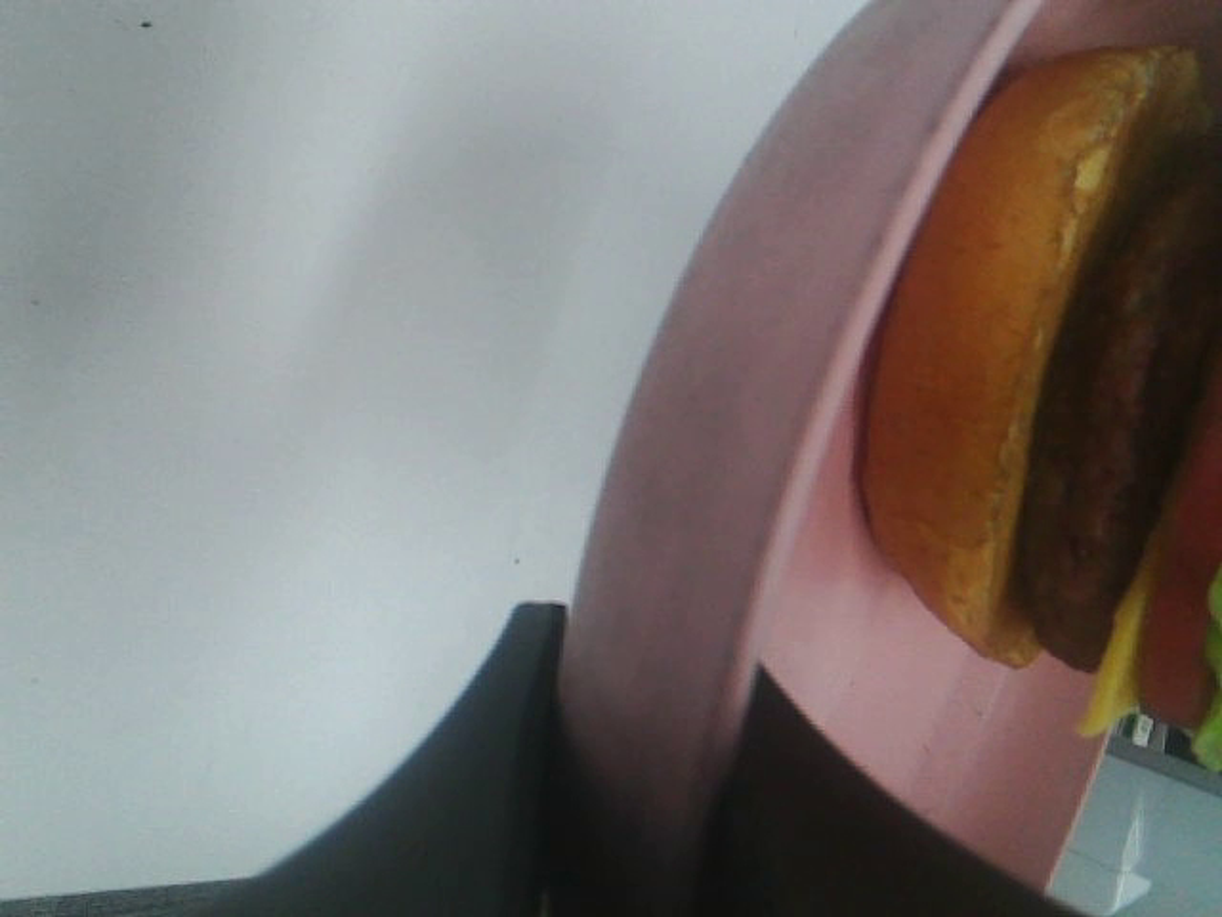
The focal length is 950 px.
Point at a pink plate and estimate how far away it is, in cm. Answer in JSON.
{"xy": [732, 558], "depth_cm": 7.3}
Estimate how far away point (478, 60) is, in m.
0.30
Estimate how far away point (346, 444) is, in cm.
28.4
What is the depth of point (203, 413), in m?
0.25
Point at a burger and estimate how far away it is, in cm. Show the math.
Pixel: (1041, 449)
Edges: (1041, 63), (1041, 650)
Apparent size = 650 − 63 = 587 px
Real size ≈ 8.1 cm
Depth = focal length × real size / apparent size = 950 × 8.1 / 587 = 13.1 cm
